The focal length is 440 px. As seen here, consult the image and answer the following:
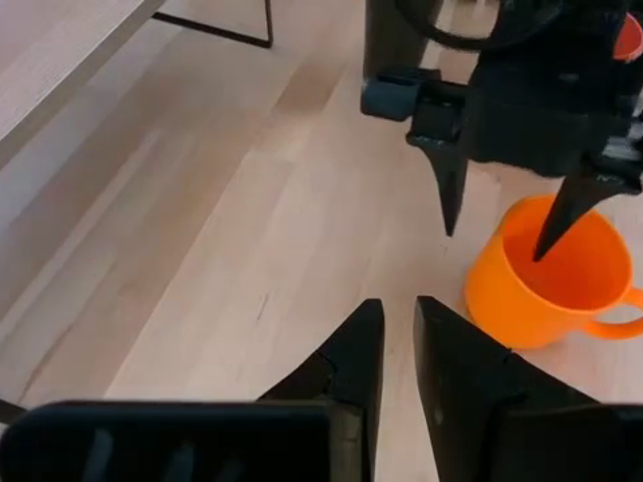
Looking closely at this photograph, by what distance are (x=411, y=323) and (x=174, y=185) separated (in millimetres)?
232

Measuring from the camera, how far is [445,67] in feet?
1.575

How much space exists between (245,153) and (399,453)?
0.924 ft

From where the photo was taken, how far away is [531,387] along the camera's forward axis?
0.060m

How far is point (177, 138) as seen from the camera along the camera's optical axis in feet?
1.354

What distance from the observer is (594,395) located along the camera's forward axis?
0.301 m

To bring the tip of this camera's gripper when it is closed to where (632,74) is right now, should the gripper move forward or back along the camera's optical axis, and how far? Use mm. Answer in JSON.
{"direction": "forward", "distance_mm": 62}

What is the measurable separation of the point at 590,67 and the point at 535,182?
0.792 ft

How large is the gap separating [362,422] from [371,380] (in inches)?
0.46

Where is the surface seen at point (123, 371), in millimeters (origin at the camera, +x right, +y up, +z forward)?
(-134, -89, 305)

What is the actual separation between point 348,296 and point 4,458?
304mm

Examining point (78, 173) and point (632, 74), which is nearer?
point (632, 74)

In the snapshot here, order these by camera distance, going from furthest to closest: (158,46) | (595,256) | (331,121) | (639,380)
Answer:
1. (158,46)
2. (331,121)
3. (639,380)
4. (595,256)

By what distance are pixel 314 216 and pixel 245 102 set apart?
0.151 metres

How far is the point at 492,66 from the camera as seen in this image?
19.2 centimetres

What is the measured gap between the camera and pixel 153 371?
0.305 metres

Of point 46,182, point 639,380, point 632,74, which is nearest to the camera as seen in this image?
point 632,74

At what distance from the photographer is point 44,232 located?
357mm

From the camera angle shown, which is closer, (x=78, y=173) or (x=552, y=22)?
(x=552, y=22)

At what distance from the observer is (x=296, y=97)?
0.447 meters

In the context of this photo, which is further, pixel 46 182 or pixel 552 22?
pixel 46 182

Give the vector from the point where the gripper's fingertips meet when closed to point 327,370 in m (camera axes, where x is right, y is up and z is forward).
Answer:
(-0.018, 0.000, -0.040)

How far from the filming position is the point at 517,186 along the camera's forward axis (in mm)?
399

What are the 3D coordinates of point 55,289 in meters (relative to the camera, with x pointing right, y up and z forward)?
(-0.195, -0.036, 0.333)

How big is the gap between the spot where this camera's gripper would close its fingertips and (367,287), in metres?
0.235

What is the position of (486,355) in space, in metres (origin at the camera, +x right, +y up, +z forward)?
(0.028, -0.019, 0.071)

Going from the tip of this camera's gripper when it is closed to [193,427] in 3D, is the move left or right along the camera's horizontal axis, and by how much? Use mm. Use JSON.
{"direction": "left", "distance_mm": 29}
